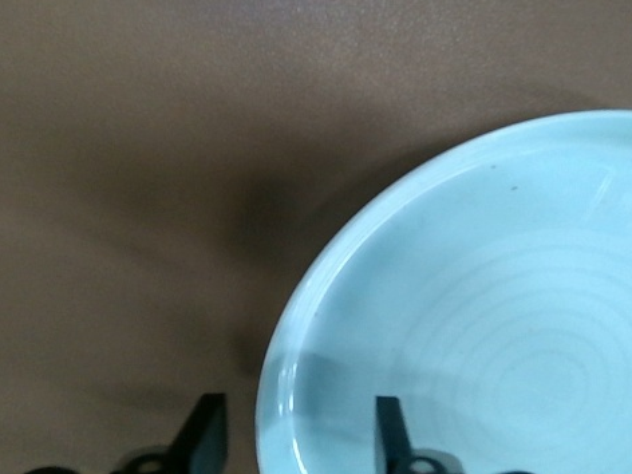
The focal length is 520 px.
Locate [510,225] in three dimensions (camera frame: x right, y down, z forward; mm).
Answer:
(57, -3, 149)

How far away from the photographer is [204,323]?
0.16 meters

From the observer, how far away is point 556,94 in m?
0.14

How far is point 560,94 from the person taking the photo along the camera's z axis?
0.14 metres

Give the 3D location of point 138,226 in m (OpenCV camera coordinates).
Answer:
(-0.050, -0.003, 0.149)

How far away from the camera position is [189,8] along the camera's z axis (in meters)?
0.13

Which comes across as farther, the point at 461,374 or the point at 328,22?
the point at 461,374

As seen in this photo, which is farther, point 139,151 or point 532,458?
point 532,458

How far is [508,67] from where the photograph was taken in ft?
0.45

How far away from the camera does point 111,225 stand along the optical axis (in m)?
0.15

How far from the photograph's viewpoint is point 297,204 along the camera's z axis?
0.15 m

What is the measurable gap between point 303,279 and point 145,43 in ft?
0.24

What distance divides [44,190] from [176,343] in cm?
5.7

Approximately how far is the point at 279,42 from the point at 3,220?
9.1 cm

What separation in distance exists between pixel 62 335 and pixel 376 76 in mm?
119

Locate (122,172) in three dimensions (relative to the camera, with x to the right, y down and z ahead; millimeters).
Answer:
(-53, -18, 144)

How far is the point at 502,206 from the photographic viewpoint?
0.15 meters

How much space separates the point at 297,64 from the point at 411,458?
0.335ft

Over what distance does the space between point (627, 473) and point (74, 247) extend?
0.642 ft

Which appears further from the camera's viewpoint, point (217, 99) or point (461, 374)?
point (461, 374)

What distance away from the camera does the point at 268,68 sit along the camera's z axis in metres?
0.14
